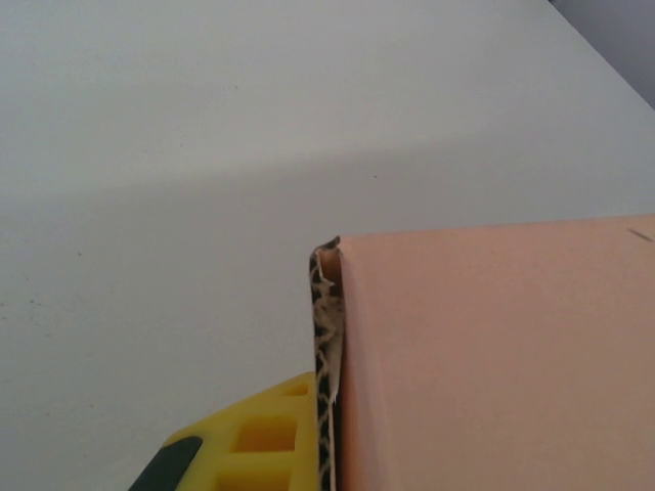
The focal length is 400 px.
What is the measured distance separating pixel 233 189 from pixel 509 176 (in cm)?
23.6

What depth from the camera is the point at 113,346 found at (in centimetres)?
16.9

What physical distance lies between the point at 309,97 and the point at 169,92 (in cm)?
9.9

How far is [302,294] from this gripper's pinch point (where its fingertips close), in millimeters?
122

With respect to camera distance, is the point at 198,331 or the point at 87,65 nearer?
the point at 198,331

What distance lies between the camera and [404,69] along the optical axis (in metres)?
0.36

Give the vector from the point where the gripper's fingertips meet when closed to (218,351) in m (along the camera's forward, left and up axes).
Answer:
(0.091, 0.050, -0.014)

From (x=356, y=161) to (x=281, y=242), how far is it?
0.302ft

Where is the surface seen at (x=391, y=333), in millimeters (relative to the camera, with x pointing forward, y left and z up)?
(62, -10, -14)

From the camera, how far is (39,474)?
5.54 inches

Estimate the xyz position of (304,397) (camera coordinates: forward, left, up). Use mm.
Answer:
(78, 4, -30)

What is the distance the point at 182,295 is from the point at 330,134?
0.511 ft

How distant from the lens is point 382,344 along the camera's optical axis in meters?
0.06

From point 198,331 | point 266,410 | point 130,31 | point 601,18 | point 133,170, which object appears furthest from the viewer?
point 601,18

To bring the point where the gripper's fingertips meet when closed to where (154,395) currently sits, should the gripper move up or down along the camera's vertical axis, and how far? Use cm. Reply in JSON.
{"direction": "down", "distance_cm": 2.8}

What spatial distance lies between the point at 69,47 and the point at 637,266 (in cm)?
29.3

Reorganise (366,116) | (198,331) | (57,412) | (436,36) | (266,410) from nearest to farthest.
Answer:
(266,410) → (57,412) → (198,331) → (366,116) → (436,36)

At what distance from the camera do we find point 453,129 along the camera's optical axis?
0.34 metres

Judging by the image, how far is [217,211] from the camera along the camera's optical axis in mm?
220

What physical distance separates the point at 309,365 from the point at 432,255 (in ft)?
0.45

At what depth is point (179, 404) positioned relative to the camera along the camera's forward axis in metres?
0.17

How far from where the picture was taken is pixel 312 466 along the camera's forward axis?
0.06m

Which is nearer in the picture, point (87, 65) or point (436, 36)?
point (87, 65)

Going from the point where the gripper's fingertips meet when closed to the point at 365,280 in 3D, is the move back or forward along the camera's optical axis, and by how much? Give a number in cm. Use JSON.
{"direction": "back", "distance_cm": 2.4}

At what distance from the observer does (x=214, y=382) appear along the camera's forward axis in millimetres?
177

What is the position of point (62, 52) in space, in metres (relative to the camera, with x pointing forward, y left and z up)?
(0.234, 0.154, 0.114)

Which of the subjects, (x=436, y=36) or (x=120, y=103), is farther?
(x=436, y=36)
